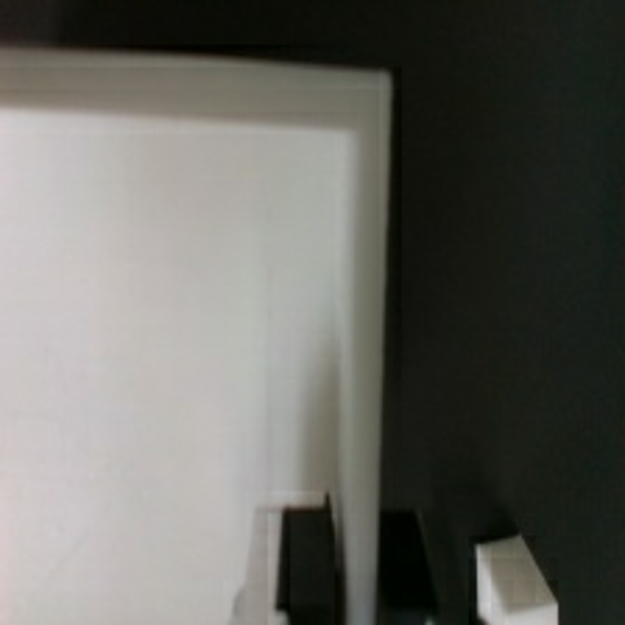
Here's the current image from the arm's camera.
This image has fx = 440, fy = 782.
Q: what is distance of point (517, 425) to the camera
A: Approximately 7.6 inches
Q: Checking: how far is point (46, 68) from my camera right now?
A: Approximately 6.4 inches
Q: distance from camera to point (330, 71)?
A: Approximately 6.5 inches
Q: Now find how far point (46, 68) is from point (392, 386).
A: Approximately 5.9 inches
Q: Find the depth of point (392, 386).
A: Approximately 7.3 inches
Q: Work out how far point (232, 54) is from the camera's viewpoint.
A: Approximately 6.4 inches
